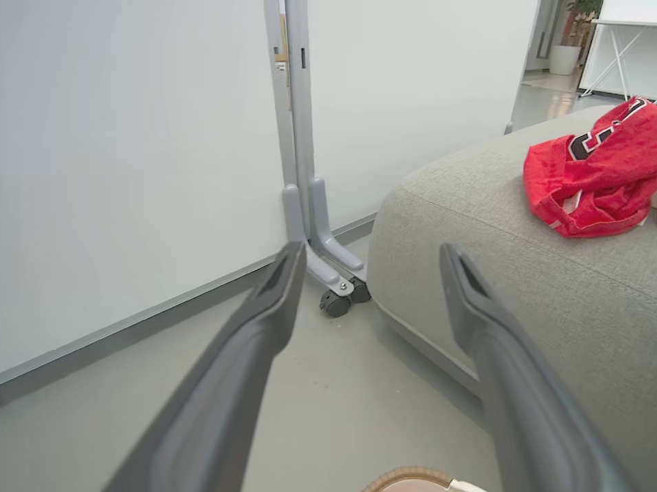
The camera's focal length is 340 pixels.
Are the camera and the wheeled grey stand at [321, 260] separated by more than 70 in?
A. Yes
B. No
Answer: B. No
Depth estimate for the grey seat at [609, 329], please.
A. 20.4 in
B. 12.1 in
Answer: B. 12.1 in
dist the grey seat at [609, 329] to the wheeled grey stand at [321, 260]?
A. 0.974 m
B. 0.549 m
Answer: B. 0.549 m
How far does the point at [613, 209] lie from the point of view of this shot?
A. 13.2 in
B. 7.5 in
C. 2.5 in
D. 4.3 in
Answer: A. 13.2 in
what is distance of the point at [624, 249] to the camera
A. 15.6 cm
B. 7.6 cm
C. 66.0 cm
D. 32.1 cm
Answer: D. 32.1 cm
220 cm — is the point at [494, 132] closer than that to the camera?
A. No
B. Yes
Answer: B. Yes
